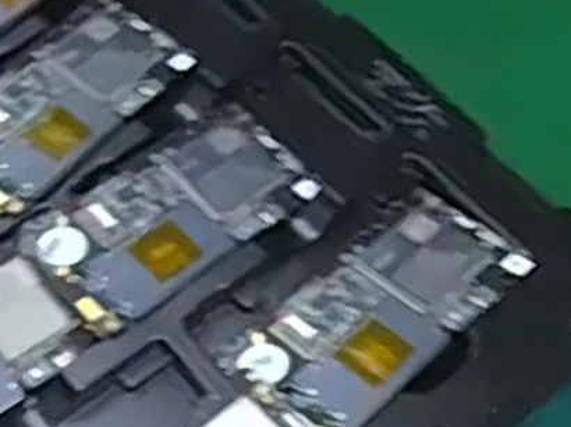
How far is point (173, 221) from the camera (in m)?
0.460
